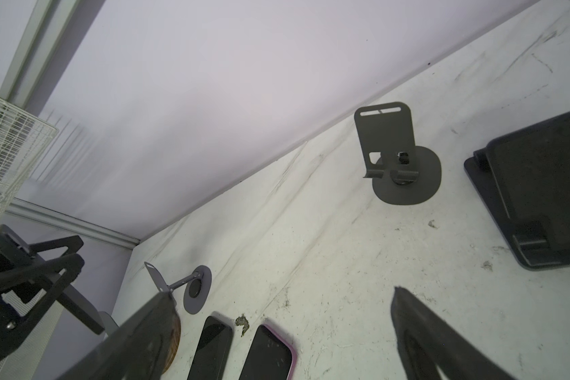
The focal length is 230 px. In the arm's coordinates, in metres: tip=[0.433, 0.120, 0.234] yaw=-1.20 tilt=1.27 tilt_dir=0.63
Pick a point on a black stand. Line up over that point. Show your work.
Black stand: at (405, 172)
Spot straight below the gripper: (417, 344)
Offset right in the picture ≈ 0.054 m, ignoring height (the point only appears left of the landing spot because of the viewpoint)
Offset up in the picture ≈ 0.142 m
Picture right, in the arm's axes = (cos(yaw), sin(yaw)) = (cos(-1.20), sin(-1.20)) = (0.362, -0.932)
Picture up, in the arm's axes = (-sin(yaw), cos(yaw)) = (0.932, 0.362)
Move = offset right × picture right + offset up × picture up = 0.054 × (0.362, -0.932) + 0.142 × (0.932, 0.362) = (0.152, 0.001) m
Goal = tip + move = (0.433, 0.120) + (0.152, 0.001) = (0.585, 0.121) m
Distance to move = √(0.152² + 0.001²) = 0.152 m
Lined up already (within 0.02 m)? 0.152 ≥ 0.02, so no
